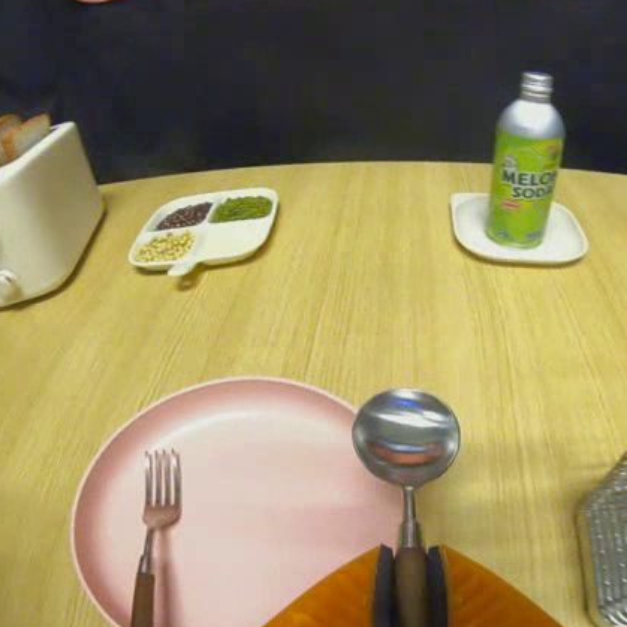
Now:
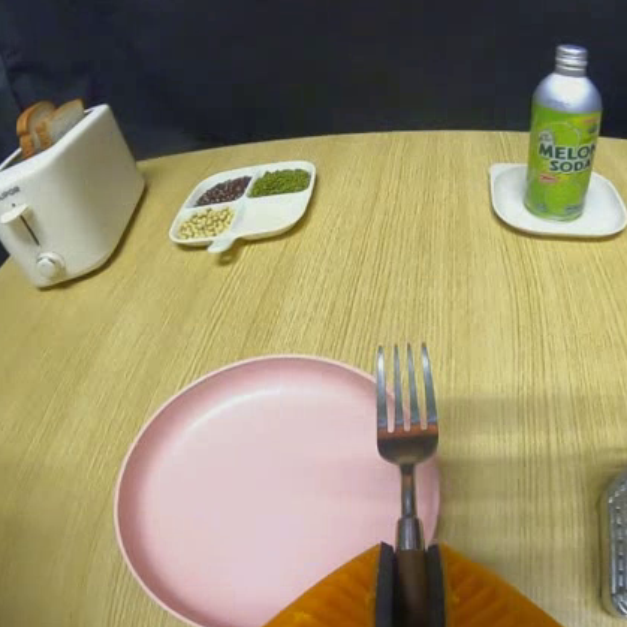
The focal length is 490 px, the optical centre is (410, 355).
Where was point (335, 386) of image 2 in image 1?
[301, 408]
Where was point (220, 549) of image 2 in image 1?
[184, 577]
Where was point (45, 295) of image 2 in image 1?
[0, 316]
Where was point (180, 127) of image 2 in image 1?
[144, 151]
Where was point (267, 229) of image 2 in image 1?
[228, 254]
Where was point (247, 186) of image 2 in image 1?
[208, 211]
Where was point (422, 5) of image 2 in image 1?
[389, 34]
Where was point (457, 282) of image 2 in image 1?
[419, 306]
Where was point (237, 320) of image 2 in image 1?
[197, 343]
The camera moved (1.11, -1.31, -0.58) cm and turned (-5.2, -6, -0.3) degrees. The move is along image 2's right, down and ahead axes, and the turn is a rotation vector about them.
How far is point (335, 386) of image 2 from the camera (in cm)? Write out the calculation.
Same point in image 1: (301, 408)
Lens distortion: too large to triangulate
Estimated depth: about 31.9 cm
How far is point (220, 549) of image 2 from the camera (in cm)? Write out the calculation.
Same point in image 1: (184, 577)
Lens distortion: too large to triangulate
Estimated depth: about 25.3 cm
